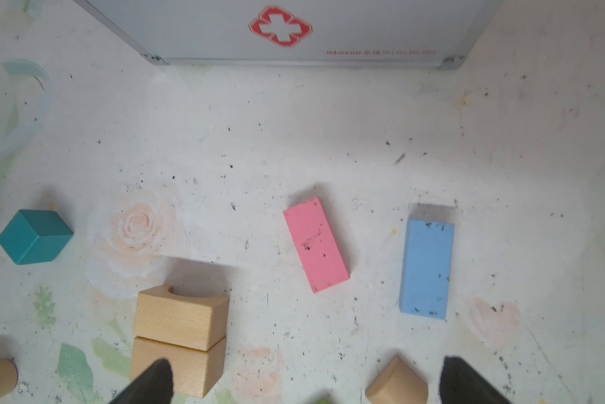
left shift needed to align gripper with the teal cube @ (36, 235)? Format: JSON
Answer:
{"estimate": true}
Is the pink block less than 50 millimetres from where the fingers end? Format: JSON
Answer:
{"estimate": false}
Robot, how far forward along the tool axis is the teal cube @ (36, 235) from your fingertips? In mm, please. Format: JSON
Answer:
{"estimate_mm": 138}
